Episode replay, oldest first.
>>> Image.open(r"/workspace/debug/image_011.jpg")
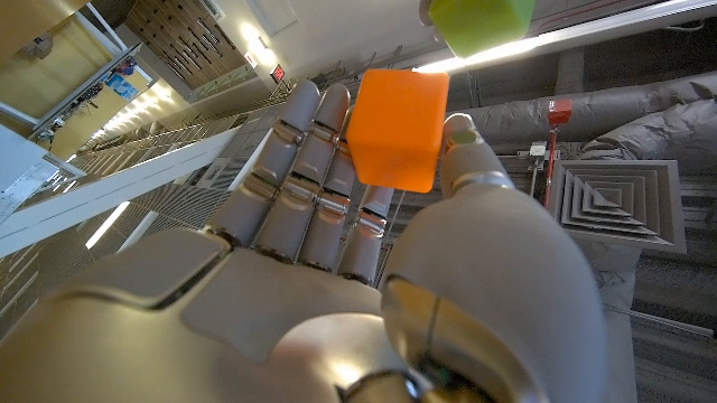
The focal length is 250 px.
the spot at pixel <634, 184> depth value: 1.2 meters
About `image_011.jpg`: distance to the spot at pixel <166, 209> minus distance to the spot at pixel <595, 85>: 1.6 meters
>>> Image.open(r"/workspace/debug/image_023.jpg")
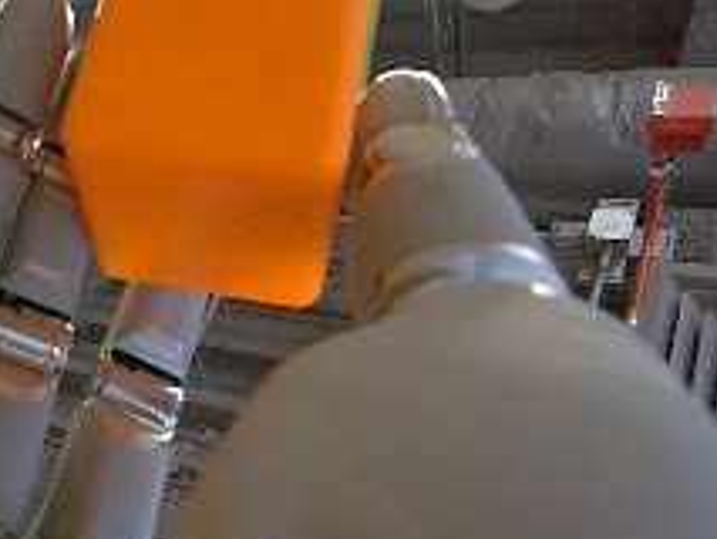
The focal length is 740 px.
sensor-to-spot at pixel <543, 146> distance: 2.7 meters
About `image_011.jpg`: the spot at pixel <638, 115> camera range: 1.8 meters
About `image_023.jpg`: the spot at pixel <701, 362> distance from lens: 1.7 meters
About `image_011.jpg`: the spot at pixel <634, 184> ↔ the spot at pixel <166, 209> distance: 5.6 meters
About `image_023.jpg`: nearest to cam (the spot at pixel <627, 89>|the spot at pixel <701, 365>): the spot at pixel <701, 365>
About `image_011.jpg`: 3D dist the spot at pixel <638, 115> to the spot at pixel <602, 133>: 0.2 meters
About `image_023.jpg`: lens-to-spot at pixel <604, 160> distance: 2.6 meters
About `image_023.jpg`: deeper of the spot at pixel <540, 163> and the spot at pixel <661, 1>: the spot at pixel <661, 1>
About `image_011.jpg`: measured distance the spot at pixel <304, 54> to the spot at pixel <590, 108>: 4.4 meters
